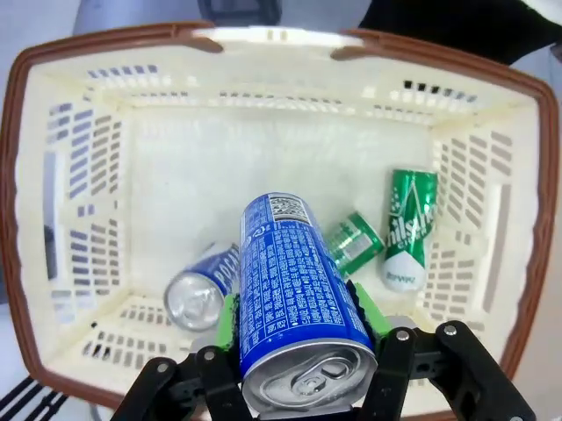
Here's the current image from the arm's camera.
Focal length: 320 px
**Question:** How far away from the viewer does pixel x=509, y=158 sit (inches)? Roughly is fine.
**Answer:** Looks like 8 inches.

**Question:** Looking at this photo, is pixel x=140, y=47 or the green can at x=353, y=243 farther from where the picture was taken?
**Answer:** I'd go with the green can at x=353, y=243.

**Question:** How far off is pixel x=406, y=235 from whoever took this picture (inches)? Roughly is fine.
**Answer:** Maybe 12 inches.

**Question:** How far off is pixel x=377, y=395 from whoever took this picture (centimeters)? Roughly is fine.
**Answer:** Roughly 8 centimeters.

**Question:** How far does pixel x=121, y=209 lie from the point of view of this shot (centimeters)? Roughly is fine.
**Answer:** The camera is 35 centimeters from pixel x=121, y=209.

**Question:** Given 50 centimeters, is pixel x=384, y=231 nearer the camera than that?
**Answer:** Yes.

